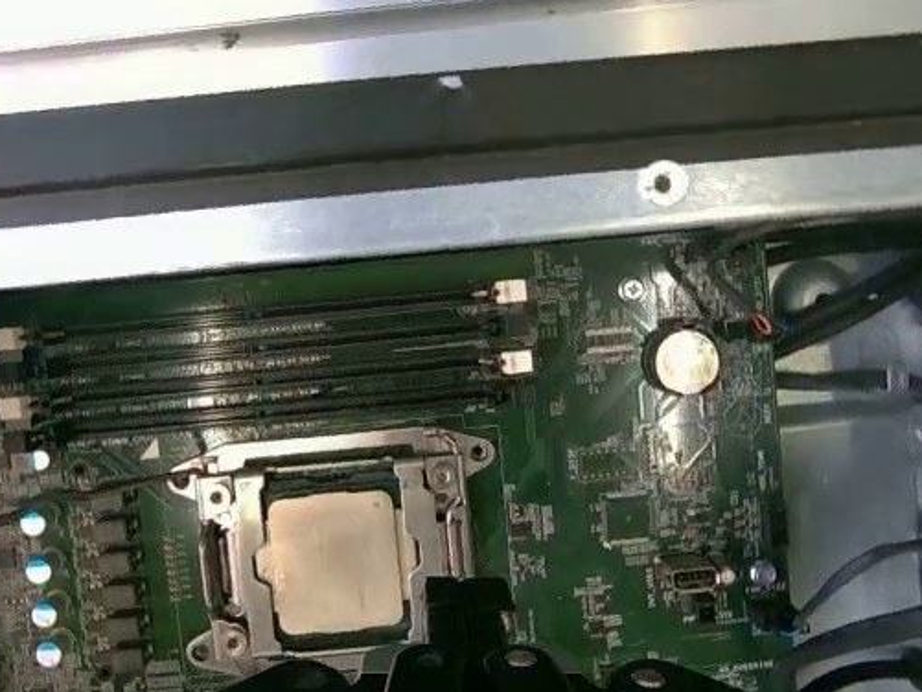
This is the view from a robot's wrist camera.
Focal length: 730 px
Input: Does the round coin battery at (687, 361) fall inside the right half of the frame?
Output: yes
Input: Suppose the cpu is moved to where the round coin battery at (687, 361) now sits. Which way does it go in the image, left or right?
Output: right
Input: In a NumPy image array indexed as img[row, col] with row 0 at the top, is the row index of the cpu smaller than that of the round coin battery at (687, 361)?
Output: no
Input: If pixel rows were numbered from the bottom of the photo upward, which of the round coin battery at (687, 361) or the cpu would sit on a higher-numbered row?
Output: the round coin battery
